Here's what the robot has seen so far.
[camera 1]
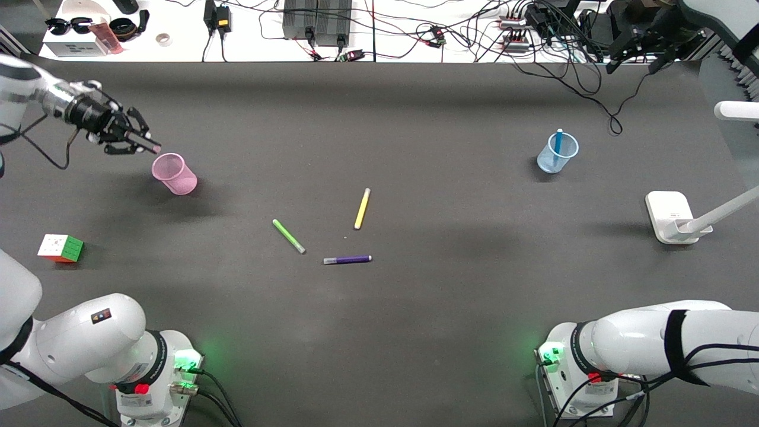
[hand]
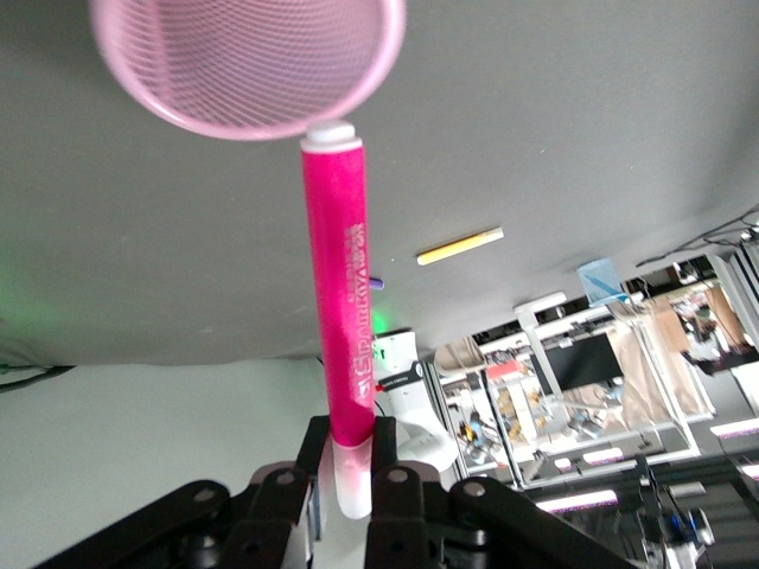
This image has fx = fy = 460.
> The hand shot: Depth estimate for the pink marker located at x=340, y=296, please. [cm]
12.6
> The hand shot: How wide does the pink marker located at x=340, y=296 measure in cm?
1.5
